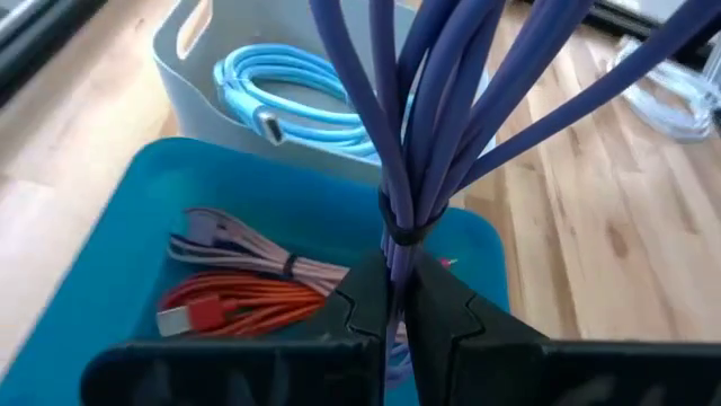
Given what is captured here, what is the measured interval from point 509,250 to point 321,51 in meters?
0.23

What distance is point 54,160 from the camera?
0.738 ft

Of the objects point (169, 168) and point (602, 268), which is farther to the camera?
point (602, 268)

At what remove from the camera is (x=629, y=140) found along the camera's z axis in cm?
44.1

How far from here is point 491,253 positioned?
205 millimetres

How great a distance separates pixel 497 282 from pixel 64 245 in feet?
0.78

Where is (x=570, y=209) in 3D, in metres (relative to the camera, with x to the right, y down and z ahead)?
(0.195, 0.003, 0.342)

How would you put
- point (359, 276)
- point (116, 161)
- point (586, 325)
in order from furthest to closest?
point (586, 325) > point (116, 161) > point (359, 276)

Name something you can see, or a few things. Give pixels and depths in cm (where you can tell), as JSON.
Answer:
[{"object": "bundled purple USB cable", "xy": [428, 103]}, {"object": "pale pinkish cable", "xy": [242, 247]}, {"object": "blue bin", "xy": [125, 243], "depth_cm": 16.7}, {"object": "orange-red cable", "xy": [242, 299]}]

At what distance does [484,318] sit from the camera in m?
0.07

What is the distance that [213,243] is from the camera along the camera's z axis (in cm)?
20.5

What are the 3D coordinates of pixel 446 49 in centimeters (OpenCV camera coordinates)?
(1.5, -2.7, 6.4)

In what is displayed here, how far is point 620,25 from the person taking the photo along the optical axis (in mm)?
591

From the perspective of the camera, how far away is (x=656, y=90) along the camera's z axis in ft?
1.77

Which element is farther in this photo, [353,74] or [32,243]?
[32,243]

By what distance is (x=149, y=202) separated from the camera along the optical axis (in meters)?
0.18

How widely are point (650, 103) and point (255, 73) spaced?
1.710ft

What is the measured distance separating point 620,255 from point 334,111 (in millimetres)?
288
